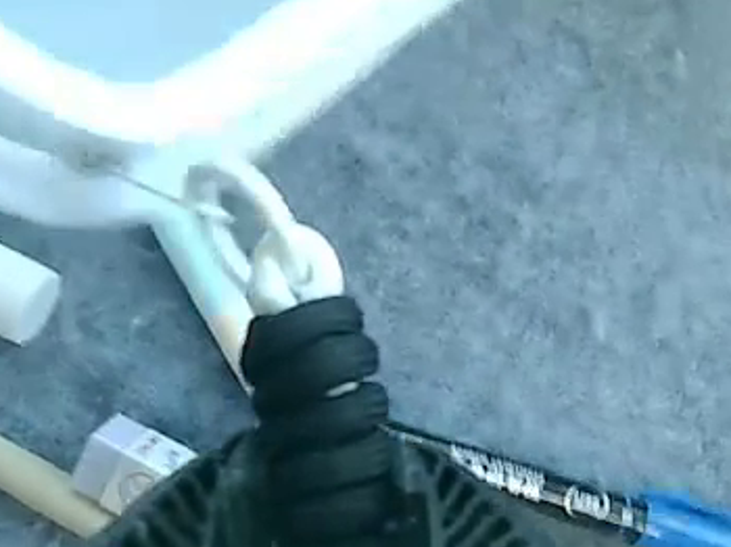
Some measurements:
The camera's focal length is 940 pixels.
**Is the camera more than 5.3 centimetres away from the point at column 310, row 472? Return a boolean.**
True

**Answer this for the image: the point at column 61, row 495 closer to the camera than the point at column 201, row 483? Return a boolean.**
False

**What is the depth value of the point at column 477, row 316?**
About 25.3 centimetres.

**how far the point at column 487, row 3 from the point at column 201, row 483**
About 20.6 centimetres.

**Is the point at column 487, row 3 at less than 18 centimetres from the camera? Return a boolean.**
False

